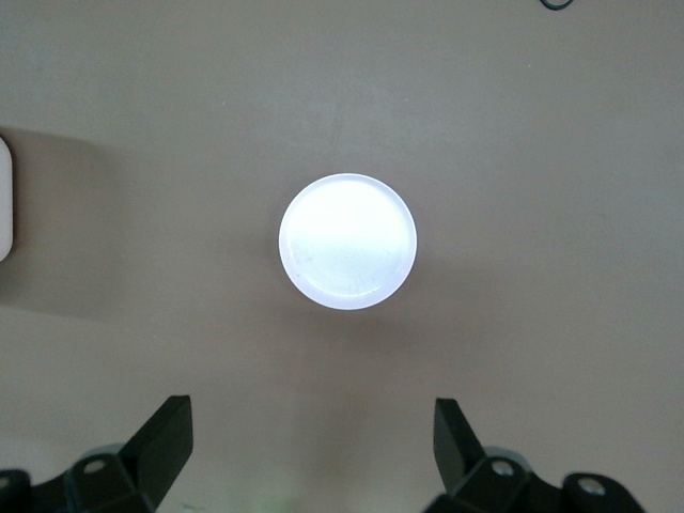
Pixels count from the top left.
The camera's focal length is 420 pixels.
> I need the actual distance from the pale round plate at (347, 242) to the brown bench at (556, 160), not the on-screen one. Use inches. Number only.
12
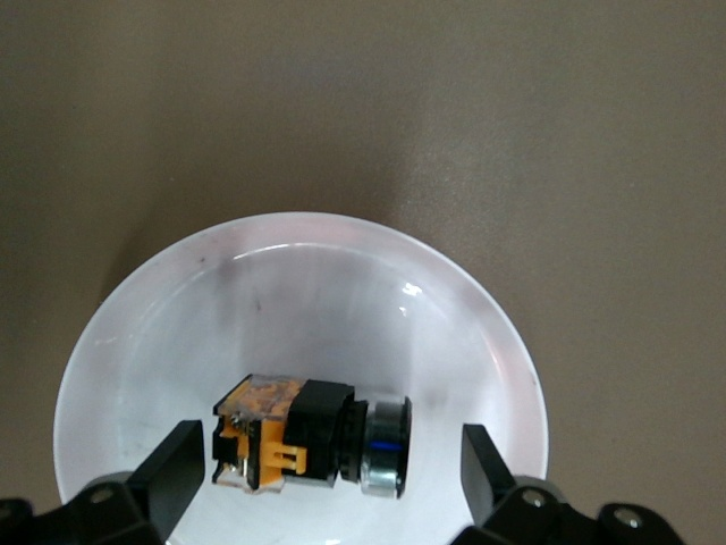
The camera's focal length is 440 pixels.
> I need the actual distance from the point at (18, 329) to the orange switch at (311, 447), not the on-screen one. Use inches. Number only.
5
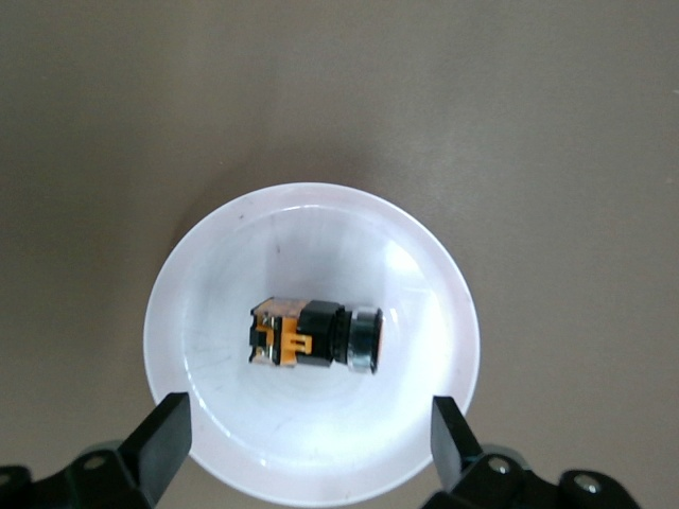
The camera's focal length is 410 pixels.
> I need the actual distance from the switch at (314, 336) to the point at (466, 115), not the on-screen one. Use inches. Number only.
6
